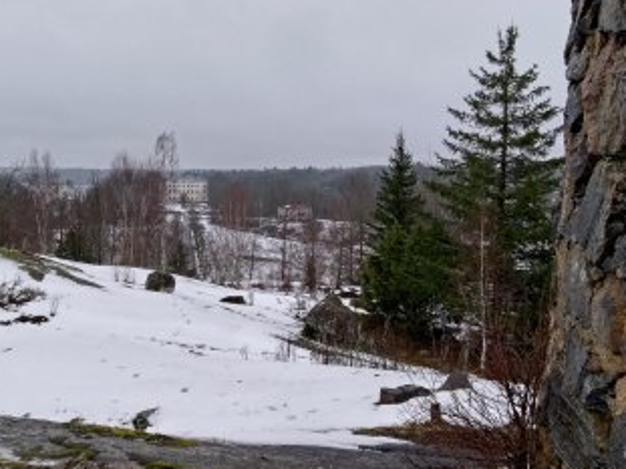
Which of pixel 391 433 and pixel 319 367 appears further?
pixel 319 367

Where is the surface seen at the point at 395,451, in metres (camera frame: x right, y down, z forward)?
(0.73, 1.98, 6.95)

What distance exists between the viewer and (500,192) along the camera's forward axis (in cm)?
2298

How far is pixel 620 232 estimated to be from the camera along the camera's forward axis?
314 cm

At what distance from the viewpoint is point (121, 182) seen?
166 ft

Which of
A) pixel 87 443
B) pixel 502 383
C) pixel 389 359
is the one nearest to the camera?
pixel 502 383

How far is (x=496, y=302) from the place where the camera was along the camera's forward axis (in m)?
10.9

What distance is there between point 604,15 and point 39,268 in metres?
24.2

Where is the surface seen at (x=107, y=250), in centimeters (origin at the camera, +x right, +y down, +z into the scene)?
(-1453, 114, 5163)

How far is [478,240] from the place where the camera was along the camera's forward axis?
72.0 feet

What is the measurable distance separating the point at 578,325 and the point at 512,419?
5.15 feet

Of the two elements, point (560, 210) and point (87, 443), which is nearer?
point (560, 210)

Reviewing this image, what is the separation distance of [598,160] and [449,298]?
738 inches

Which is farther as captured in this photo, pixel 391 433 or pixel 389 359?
pixel 389 359

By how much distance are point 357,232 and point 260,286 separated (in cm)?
781

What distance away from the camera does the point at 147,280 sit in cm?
2724

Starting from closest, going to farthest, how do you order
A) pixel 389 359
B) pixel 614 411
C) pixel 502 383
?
pixel 614 411, pixel 502 383, pixel 389 359

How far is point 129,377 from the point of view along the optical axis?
1315cm

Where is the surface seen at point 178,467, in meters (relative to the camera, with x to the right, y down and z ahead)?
(-1.01, 1.73, 5.49)

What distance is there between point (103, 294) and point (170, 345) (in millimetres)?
7163

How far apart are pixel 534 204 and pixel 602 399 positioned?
19284 mm

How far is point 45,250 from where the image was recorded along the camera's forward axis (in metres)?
48.2

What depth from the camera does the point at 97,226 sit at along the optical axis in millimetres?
51180
